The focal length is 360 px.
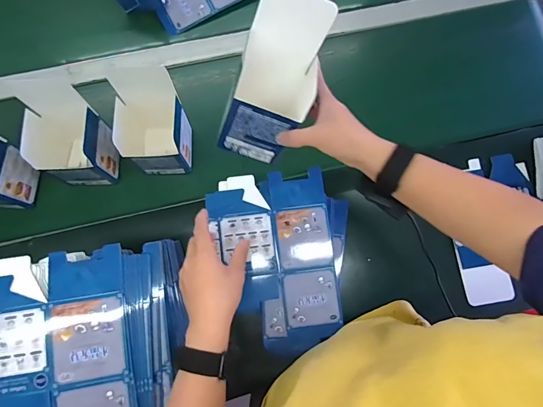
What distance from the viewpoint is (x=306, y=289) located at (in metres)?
0.507

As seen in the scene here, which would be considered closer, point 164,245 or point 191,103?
point 164,245

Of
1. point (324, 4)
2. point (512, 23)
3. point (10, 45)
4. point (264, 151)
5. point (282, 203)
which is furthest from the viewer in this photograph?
point (10, 45)

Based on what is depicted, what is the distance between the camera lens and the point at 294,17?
384mm

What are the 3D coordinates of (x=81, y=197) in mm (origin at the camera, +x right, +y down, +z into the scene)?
(-309, -11, 582)

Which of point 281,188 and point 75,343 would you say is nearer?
point 75,343

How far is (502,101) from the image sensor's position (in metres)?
0.806

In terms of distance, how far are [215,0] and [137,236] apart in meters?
0.441

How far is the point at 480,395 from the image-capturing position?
0.684 ft

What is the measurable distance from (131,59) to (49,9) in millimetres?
397

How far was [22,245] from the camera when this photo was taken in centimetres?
56.6

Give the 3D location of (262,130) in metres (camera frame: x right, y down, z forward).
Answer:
(-0.010, -0.087, 0.428)

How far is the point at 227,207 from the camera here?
52.0 cm

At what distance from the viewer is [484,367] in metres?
0.219

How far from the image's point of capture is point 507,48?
76.3 centimetres

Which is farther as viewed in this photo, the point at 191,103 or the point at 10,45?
the point at 10,45

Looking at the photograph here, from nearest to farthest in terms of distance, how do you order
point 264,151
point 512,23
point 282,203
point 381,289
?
1. point 264,151
2. point 282,203
3. point 381,289
4. point 512,23

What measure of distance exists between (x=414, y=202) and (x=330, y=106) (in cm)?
14.3

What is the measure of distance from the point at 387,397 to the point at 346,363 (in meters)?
0.062

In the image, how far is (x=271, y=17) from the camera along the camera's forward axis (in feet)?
1.259

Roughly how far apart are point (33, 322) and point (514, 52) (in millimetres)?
959

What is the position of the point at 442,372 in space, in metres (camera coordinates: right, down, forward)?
(0.110, 0.108, 0.230)

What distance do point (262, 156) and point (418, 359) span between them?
298mm
